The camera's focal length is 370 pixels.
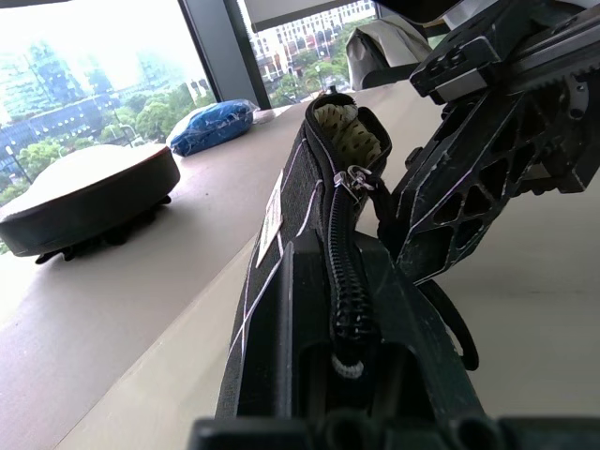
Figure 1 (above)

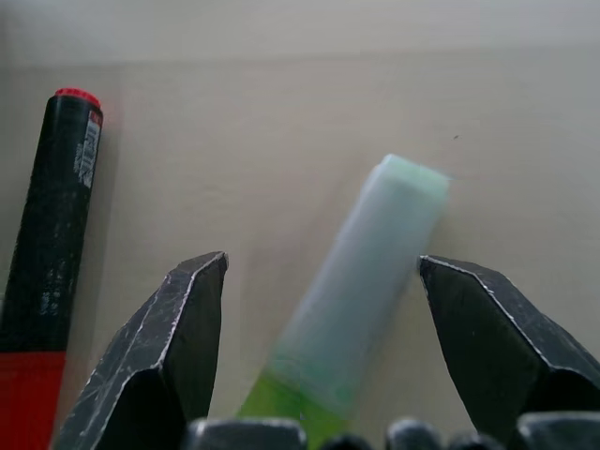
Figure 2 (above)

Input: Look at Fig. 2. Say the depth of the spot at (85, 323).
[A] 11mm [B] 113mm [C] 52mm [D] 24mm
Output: B
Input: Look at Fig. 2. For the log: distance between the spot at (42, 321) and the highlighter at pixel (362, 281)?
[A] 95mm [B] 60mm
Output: A
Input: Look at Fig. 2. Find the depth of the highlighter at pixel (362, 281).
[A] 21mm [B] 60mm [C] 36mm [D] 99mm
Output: D
